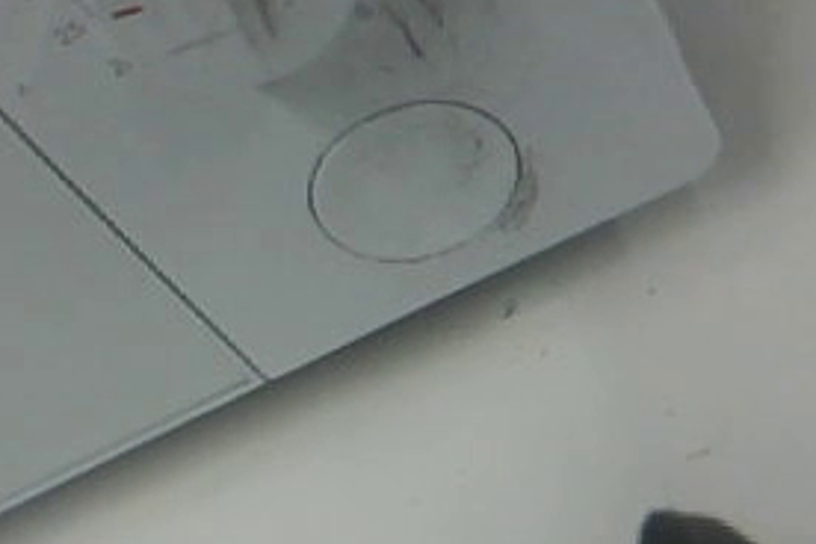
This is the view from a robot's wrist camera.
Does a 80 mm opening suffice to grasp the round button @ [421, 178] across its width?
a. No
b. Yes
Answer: b.
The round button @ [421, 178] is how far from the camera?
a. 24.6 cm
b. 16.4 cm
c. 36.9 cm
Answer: a.
